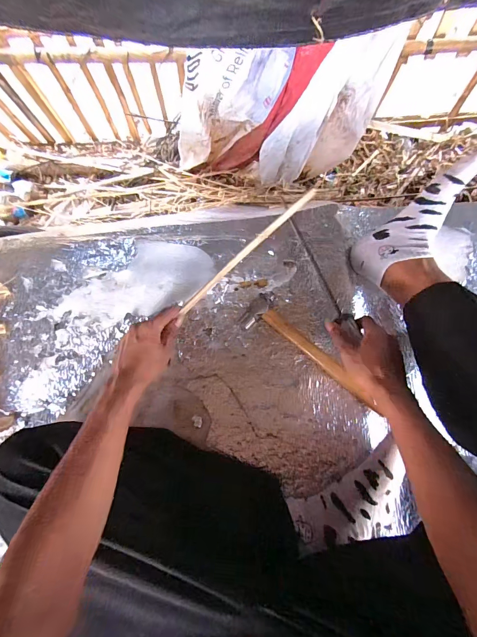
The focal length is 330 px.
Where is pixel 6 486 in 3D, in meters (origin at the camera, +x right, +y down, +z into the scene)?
(-0.256, 0.184, 0.359)

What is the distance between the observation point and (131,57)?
0.893 metres

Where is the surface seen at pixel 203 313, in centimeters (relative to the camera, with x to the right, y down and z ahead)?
(-5.9, -0.9, 54.8)

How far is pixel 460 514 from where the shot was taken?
289mm

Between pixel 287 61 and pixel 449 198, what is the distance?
0.529 meters

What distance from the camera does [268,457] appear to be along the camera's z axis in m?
0.496

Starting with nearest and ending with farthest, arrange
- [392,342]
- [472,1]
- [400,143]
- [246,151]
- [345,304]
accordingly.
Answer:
[392,342] < [345,304] < [472,1] < [246,151] < [400,143]

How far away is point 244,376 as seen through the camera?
0.526m

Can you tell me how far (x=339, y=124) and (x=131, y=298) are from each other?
0.859m

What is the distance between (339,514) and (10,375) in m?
0.515

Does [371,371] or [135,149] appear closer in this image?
[371,371]

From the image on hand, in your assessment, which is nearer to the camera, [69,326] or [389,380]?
[389,380]

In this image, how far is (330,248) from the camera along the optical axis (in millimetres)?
579

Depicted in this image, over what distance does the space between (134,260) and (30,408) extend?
0.281 m

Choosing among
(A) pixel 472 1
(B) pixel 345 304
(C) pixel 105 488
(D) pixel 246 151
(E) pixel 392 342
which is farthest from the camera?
(D) pixel 246 151

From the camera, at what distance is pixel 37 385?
50.3 cm

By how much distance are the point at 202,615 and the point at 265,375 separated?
0.298 m

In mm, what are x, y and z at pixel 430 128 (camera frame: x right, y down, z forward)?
(709, -699, 1203)

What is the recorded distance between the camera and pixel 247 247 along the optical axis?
54.3 centimetres

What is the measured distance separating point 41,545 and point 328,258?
0.533m

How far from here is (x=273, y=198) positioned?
3.607 feet

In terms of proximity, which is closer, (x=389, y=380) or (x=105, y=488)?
(x=105, y=488)

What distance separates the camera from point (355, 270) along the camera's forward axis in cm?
56.2
